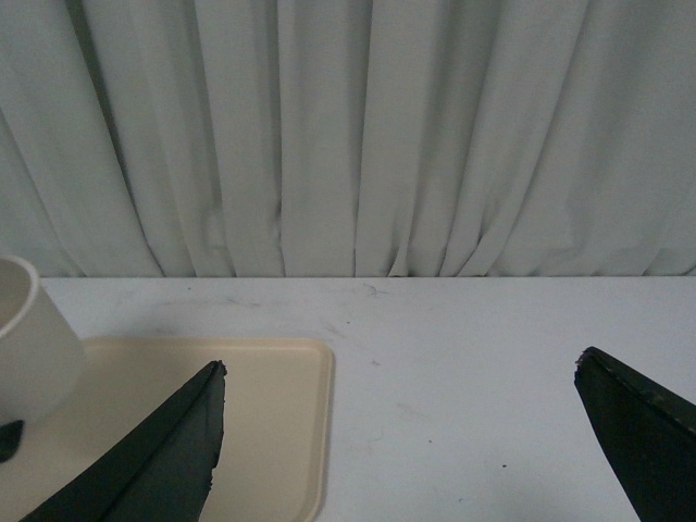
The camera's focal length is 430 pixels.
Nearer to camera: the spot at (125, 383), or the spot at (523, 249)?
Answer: the spot at (125, 383)
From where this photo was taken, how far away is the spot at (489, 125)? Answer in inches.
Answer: around 18.8 in
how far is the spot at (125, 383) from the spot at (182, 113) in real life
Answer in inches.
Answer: around 11.7 in
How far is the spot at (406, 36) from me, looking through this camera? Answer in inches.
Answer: around 16.8 in
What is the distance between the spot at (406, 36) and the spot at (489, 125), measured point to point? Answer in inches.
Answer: around 5.2 in
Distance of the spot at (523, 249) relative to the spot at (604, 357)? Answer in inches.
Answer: around 21.2 in
